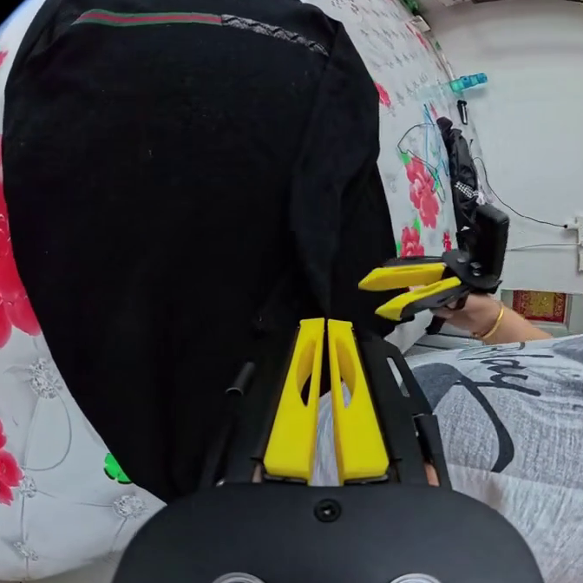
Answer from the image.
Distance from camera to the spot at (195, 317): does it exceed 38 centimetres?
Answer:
Nope
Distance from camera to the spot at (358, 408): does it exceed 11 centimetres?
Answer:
Nope
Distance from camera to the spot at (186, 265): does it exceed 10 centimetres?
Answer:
Yep
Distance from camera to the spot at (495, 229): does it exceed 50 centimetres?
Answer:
Nope
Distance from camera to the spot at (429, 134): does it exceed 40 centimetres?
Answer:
Yep
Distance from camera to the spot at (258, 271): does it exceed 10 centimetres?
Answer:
Yep
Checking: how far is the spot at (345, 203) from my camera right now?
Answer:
About 32.3 centimetres
